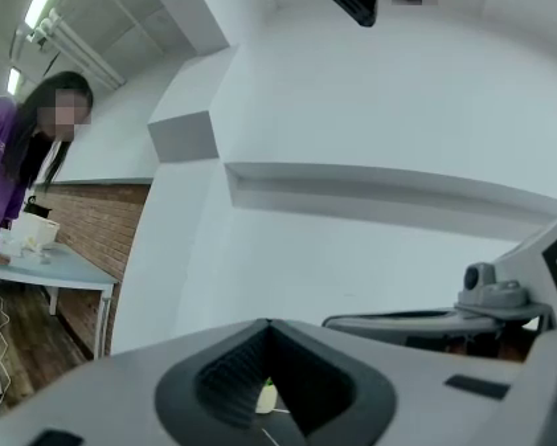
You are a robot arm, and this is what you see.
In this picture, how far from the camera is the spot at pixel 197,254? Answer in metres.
0.740 metres, roughly.
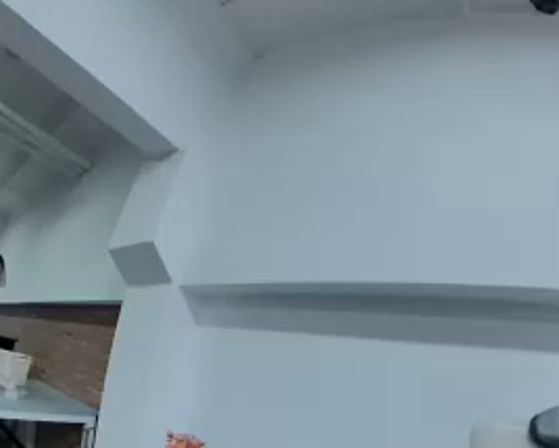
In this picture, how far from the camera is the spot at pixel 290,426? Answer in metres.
0.973 metres, roughly.
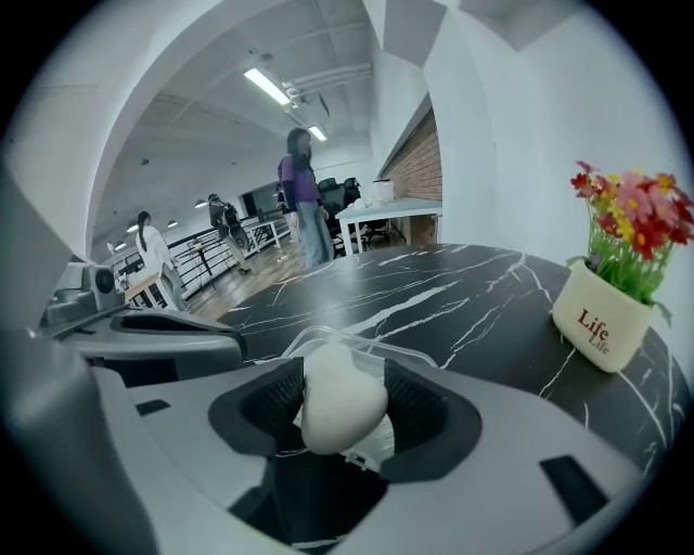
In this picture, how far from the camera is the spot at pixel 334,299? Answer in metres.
0.257 metres, roughly.
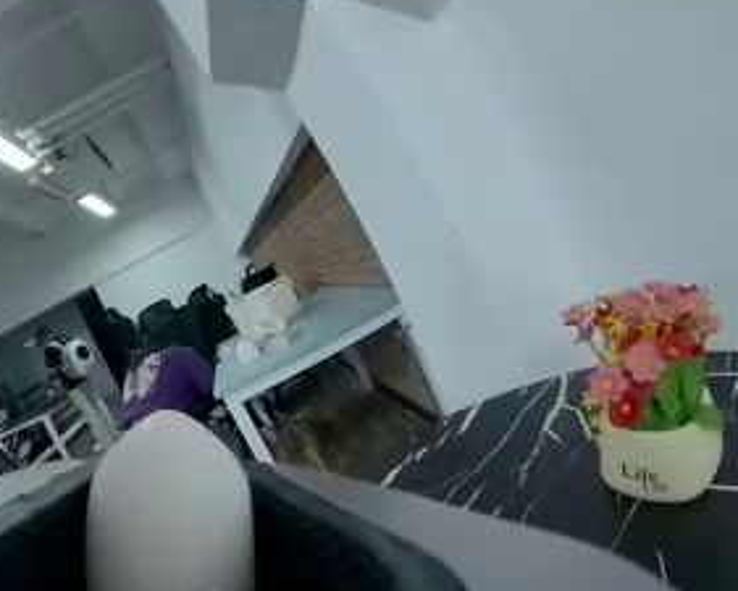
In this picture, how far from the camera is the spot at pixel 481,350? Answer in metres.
0.857 metres, roughly.
